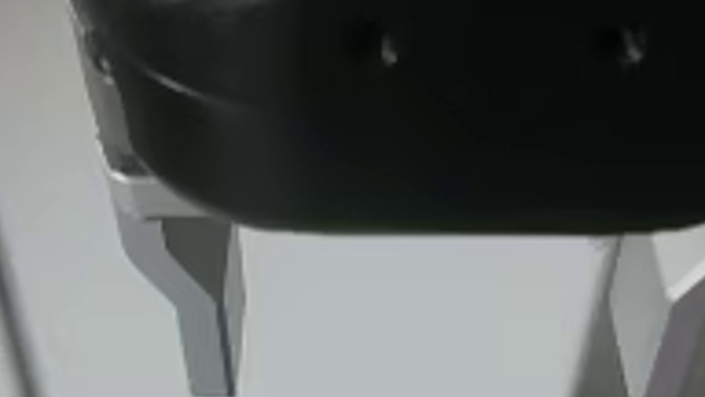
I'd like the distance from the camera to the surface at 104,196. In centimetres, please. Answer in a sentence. Measured from the camera, the surface at 104,196 is 52.5 cm away.
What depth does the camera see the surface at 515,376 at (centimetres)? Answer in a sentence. The distance from the camera to the surface at 515,376 is 42.9 cm.
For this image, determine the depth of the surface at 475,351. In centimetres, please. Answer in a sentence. The surface at 475,351 sits 44.1 cm from the camera.
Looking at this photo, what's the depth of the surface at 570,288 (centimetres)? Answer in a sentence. Seen from the camera, the surface at 570,288 lies at a depth of 46.6 cm.
